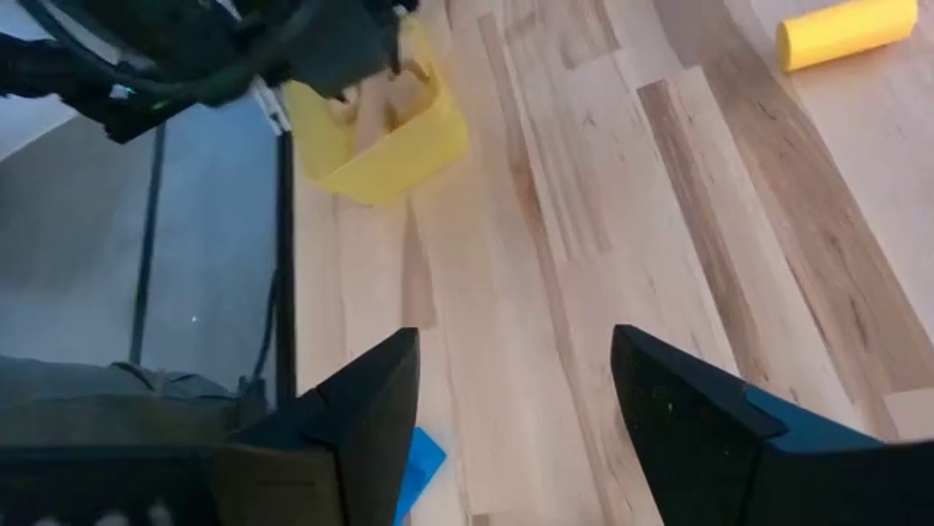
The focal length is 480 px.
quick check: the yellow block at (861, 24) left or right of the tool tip right
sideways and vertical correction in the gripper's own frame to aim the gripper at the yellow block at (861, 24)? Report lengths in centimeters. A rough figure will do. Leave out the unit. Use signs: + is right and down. (21, -9)
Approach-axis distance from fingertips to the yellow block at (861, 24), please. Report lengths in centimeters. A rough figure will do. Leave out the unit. 21
